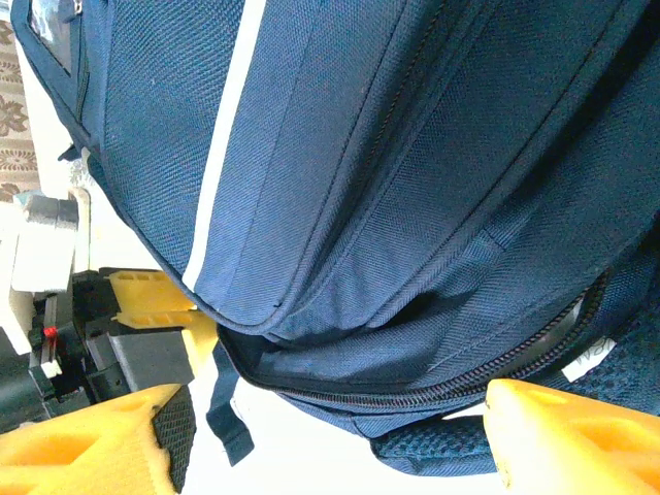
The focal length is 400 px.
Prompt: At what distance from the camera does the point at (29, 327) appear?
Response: Approximately 0.211 m.

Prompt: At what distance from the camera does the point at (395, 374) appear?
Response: Approximately 0.144 m.

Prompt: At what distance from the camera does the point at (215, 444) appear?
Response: Approximately 0.346 m.

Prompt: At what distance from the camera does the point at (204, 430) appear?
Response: Approximately 0.354 m.

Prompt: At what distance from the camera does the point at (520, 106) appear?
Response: Approximately 0.102 m.

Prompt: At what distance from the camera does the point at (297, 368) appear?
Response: Approximately 0.178 m.

